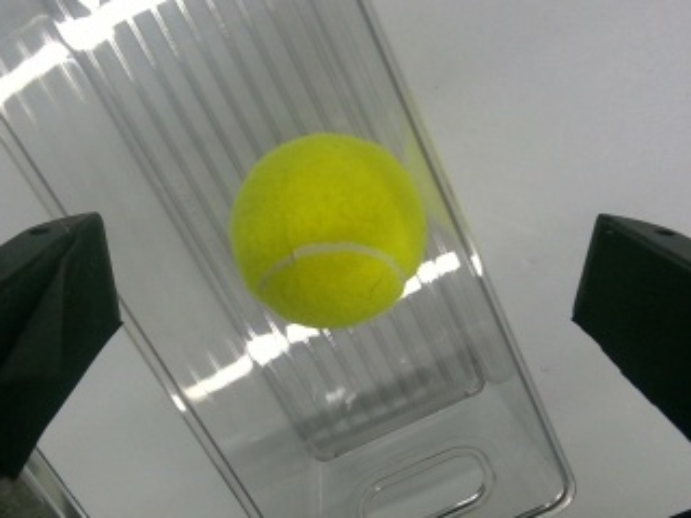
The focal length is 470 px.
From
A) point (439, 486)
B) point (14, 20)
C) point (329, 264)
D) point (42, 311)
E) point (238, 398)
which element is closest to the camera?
point (42, 311)

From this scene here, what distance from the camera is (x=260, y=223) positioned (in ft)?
0.501

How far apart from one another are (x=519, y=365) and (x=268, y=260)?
139 millimetres

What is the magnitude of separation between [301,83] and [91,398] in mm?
170

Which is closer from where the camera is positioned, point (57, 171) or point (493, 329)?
point (57, 171)

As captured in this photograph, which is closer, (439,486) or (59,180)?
(59,180)

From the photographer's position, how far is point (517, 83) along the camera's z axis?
192 millimetres

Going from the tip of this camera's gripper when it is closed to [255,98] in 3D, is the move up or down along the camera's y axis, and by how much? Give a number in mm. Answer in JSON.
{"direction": "up", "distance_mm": 60}

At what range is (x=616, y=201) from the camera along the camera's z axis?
0.208 meters

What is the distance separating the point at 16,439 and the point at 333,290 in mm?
102

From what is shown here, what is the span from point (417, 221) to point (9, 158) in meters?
0.165

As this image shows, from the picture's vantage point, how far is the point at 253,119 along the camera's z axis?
0.616 feet

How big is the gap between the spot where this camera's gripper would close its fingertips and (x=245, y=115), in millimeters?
104

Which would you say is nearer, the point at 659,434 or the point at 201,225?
the point at 201,225

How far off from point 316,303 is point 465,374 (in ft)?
0.335

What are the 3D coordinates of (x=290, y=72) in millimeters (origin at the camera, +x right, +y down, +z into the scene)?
(-22, -74, 184)

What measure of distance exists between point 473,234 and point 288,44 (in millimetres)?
110

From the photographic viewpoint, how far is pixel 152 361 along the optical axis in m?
0.210

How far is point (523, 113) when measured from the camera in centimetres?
19.6

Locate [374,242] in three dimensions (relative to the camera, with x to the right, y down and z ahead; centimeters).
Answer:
(0.9, -0.5, 15.0)

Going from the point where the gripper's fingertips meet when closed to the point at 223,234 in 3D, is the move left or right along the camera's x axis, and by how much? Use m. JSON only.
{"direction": "left", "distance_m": 0.053}

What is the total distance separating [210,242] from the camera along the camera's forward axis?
19.9 cm

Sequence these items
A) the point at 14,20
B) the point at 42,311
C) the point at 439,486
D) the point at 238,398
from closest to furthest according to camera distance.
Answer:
1. the point at 42,311
2. the point at 14,20
3. the point at 238,398
4. the point at 439,486

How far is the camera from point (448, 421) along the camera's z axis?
0.230m

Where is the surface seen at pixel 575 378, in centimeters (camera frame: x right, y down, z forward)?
(11.0, 5.8, 22.9)

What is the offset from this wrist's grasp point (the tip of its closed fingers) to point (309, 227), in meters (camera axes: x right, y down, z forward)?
(-0.012, -0.005, 0.039)

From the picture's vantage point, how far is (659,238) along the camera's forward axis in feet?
0.259
